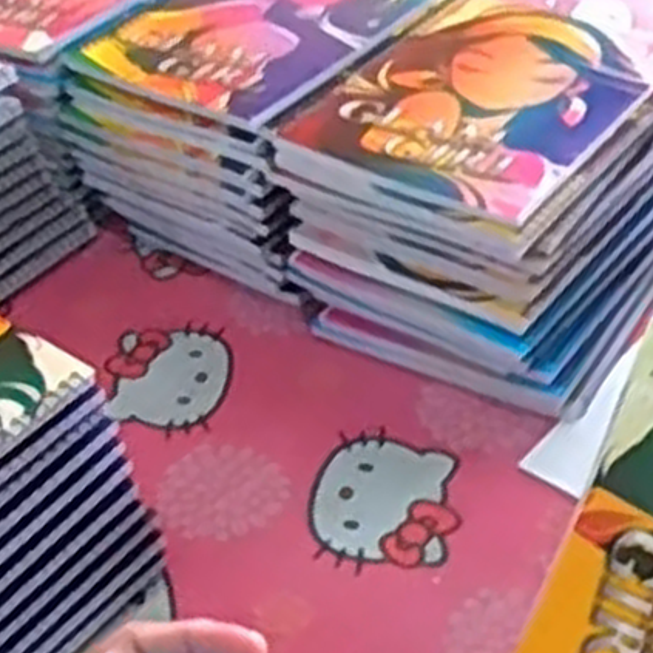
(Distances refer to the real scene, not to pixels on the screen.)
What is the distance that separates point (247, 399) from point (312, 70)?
0.19m

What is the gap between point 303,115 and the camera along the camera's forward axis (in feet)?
2.12

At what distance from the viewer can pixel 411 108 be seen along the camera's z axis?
2.085 feet

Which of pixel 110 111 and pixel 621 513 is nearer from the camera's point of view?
pixel 621 513

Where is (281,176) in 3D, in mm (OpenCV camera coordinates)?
(-24, -80, 633)

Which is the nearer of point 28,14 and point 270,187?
point 270,187

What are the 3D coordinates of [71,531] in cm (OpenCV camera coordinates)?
(-10.7, 8.7, 49.3)

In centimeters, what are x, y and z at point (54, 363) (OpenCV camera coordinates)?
(-11.0, 1.5, 47.6)

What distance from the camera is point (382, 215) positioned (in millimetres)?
610

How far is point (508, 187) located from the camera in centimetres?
57.0

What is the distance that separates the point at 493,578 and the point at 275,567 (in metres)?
0.10

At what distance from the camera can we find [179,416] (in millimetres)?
641

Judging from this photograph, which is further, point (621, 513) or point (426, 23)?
point (426, 23)

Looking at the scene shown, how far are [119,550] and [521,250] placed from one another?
0.23 m

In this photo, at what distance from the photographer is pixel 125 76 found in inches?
27.65

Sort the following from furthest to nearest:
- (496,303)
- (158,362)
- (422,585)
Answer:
1. (158,362)
2. (496,303)
3. (422,585)

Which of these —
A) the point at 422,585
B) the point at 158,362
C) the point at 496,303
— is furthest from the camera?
the point at 158,362

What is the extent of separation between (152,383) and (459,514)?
19.5cm

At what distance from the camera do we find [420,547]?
1.833ft

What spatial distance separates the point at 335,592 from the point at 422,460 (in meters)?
0.09

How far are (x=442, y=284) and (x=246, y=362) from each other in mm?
132

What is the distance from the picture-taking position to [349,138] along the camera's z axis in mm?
618

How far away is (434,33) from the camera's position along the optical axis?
2.300ft
